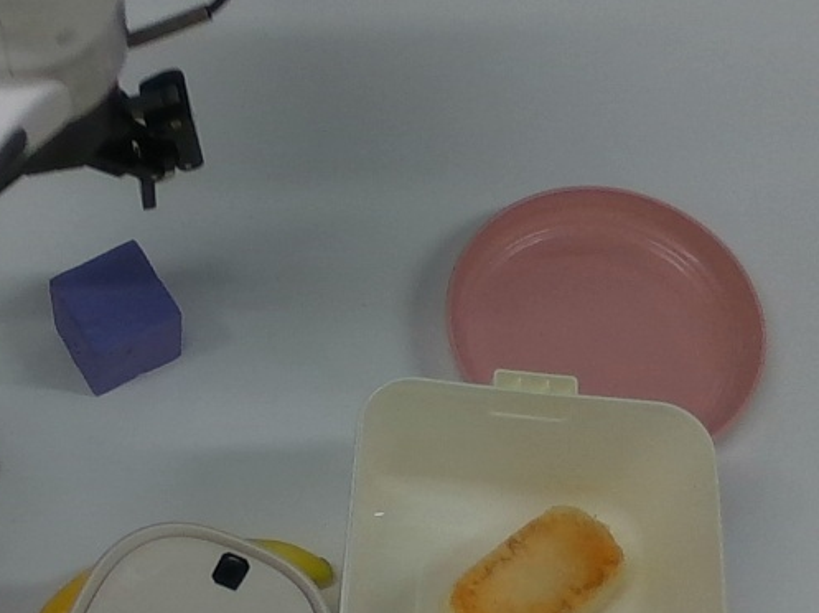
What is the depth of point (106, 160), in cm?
73.0
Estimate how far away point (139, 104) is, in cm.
71.5
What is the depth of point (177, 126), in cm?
71.6
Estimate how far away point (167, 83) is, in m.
0.71
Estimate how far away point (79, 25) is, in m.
0.58
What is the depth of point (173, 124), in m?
0.71
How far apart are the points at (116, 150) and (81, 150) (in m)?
0.07
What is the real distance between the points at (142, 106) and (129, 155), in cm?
3.5
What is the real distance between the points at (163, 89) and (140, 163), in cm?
5.0
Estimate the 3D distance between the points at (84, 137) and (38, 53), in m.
0.09
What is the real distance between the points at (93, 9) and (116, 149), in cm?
17.2
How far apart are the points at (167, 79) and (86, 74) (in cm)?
10.9
